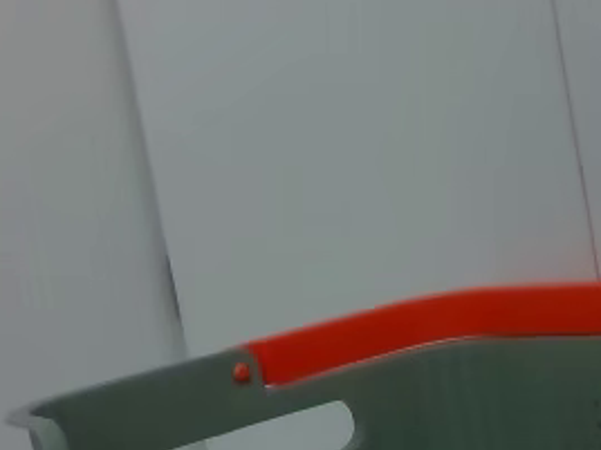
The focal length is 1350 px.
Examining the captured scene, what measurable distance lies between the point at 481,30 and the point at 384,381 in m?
0.178

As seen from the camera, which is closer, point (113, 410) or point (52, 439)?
point (52, 439)

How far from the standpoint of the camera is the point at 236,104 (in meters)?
0.842

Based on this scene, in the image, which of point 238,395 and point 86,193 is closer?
point 238,395

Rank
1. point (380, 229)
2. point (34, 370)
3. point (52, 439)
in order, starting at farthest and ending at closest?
1. point (34, 370)
2. point (380, 229)
3. point (52, 439)

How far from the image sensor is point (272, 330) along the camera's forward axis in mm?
859

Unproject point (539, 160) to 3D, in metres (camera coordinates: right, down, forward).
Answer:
(0.114, -0.031, 0.646)

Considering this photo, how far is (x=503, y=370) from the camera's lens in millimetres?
657

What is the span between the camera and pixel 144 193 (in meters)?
0.952

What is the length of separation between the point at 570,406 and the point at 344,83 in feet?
0.758

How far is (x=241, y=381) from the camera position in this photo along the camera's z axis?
0.635 metres

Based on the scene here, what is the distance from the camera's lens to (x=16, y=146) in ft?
2.970

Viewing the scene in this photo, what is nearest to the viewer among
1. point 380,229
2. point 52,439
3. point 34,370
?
point 52,439

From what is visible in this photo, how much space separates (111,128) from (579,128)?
410 mm

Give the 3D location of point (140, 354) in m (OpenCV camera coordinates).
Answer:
(-0.112, 0.091, 0.944)

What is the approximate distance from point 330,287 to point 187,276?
16.8cm

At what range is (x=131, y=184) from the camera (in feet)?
3.106

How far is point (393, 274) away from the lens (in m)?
0.751

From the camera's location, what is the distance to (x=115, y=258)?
0.939 m

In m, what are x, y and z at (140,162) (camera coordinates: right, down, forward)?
(-0.112, -0.044, 0.951)

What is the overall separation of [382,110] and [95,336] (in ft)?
0.990

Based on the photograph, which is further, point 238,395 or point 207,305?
point 207,305

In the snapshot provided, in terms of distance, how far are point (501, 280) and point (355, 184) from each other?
0.119 metres
